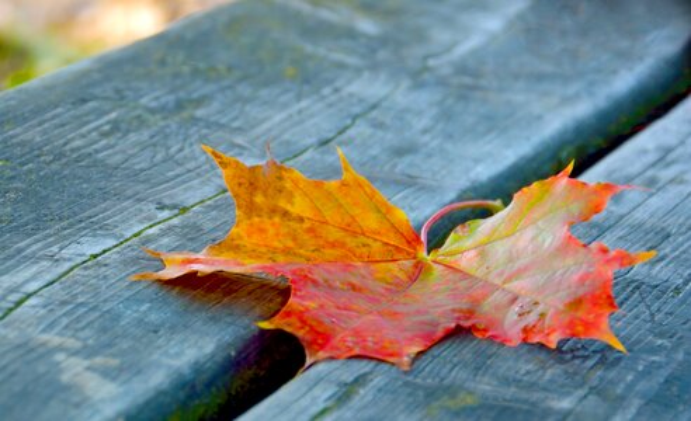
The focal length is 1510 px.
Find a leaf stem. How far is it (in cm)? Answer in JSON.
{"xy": [454, 208], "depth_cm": 38.6}
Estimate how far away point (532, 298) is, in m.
0.33
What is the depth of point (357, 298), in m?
0.34
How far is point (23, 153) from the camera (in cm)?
42.1
